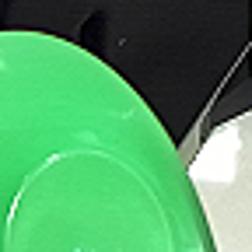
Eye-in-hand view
Depth to the lime-green bowl at (22, 187), please. Answer in a sentence.
=> Relative to the camera, the lime-green bowl at (22, 187) sits at a depth of 7.6 inches.
the depth at the spot at (155, 190)? Answer in a sentence.
=> From the lens, the spot at (155, 190) is about 6.1 inches away.
Tell me how far it is between the lime-green bowl at (22, 187) and the spot at (78, 197). Answer in a sentence.
=> The vector from the lime-green bowl at (22, 187) to the spot at (78, 197) has a length of 1.5 inches.
How far is the spot at (159, 187) from where the picture was taken? Answer in a sentence.
=> The spot at (159, 187) lies at roughly 5.8 inches from the camera.
Tell me if the spot at (215, 54) is farther away than the spot at (78, 197).
=> Yes.
Judging from the image, how far is the spot at (131, 36) from the spot at (159, 187)? Answer in a sentence.
=> The segment joining the spot at (131, 36) and the spot at (159, 187) has a length of 12.7 inches.
distance camera the spot at (1, 71)
Answer in a sentence.
=> The depth of the spot at (1, 71) is 6.6 inches.
Tell me which of the spot at (131, 36) and the spot at (166, 187) sits nearer to the lens. Answer in a sentence.
=> Of the spot at (131, 36) and the spot at (166, 187), the lower depth value goes to the spot at (166, 187).
